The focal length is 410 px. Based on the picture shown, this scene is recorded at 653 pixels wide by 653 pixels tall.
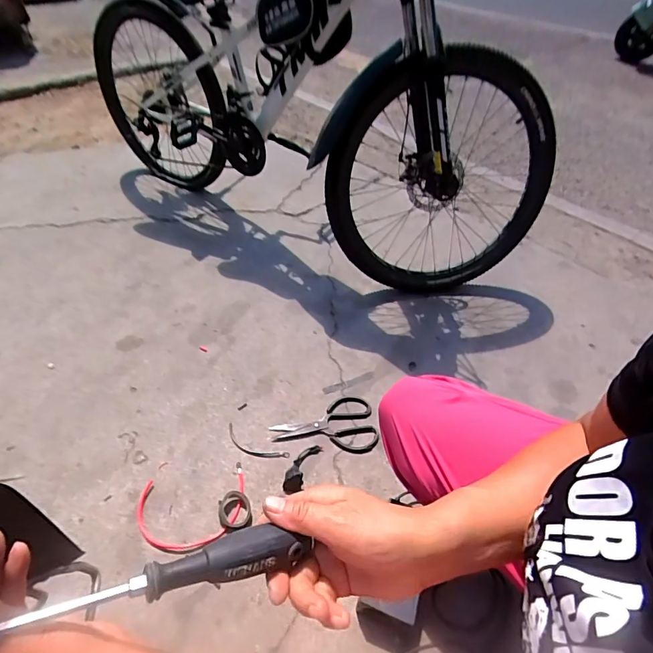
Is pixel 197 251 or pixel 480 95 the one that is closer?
pixel 480 95

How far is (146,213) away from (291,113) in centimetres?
108.5

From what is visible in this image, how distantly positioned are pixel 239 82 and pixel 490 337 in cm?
96.6

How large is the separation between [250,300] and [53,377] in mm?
475

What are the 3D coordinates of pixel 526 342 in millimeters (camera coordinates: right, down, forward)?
(507, 42, 1051)

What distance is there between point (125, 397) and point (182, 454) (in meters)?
0.195

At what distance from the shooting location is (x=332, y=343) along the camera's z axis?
3.357 ft

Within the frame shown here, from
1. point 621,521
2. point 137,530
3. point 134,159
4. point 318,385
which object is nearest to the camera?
point 621,521

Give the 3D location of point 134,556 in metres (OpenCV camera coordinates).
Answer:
(-0.304, 0.365, 0.658)

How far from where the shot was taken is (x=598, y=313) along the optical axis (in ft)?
3.719

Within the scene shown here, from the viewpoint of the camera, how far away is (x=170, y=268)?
121.5 centimetres

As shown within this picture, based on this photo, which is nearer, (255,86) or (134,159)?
(255,86)

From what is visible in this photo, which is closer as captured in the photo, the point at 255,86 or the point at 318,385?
the point at 318,385

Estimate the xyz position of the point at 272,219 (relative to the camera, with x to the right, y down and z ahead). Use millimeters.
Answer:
(-180, -359, 1385)

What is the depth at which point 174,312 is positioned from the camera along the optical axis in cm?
106.7

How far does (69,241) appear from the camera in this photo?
1.268m

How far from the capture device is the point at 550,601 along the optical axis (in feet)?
0.807

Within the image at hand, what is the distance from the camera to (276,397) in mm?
897

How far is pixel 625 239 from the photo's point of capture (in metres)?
1.515

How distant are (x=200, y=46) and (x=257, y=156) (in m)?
0.353

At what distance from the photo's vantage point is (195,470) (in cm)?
77.7

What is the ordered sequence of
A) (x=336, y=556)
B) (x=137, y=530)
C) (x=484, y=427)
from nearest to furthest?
1. (x=336, y=556)
2. (x=484, y=427)
3. (x=137, y=530)

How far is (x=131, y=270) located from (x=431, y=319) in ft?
2.800
